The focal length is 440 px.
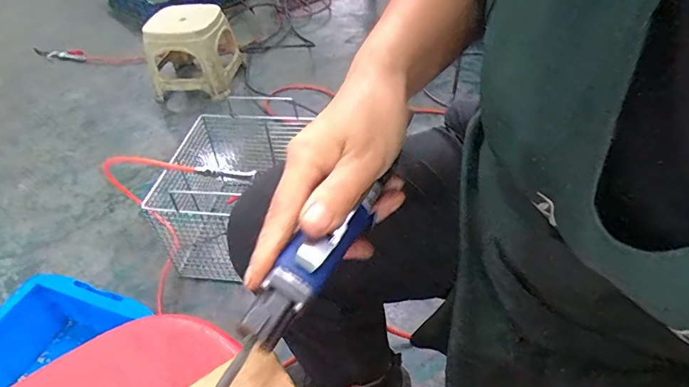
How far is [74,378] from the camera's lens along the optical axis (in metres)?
0.238

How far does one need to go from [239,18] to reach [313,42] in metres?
0.375

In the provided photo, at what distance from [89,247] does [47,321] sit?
26.0 cm

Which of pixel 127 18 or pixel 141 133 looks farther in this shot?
pixel 127 18

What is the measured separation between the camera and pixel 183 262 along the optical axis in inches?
35.63

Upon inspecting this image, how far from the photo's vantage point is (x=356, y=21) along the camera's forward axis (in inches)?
73.48

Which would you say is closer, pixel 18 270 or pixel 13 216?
pixel 18 270

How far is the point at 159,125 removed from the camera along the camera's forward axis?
136.4cm

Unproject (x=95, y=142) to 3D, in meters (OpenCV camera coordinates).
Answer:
(-0.744, -0.153, 1.293)

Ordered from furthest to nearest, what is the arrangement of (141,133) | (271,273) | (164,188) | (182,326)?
1. (141,133)
2. (164,188)
3. (182,326)
4. (271,273)

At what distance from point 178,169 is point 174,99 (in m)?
0.672

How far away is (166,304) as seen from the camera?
0.826 metres

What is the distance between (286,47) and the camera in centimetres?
171.8

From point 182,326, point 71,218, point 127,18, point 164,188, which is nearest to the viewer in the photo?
point 182,326

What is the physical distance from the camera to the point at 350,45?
1674 mm

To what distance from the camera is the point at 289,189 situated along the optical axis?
24.1cm

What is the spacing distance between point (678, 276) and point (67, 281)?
862 millimetres

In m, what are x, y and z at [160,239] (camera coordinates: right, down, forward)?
(-0.447, 0.111, 1.050)

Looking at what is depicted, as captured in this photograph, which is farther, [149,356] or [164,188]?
[164,188]

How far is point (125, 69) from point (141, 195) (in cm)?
86.8

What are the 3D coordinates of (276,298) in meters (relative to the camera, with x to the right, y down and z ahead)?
(-0.034, 0.053, 0.219)

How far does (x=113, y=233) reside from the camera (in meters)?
1.057

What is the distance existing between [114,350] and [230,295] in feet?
2.055
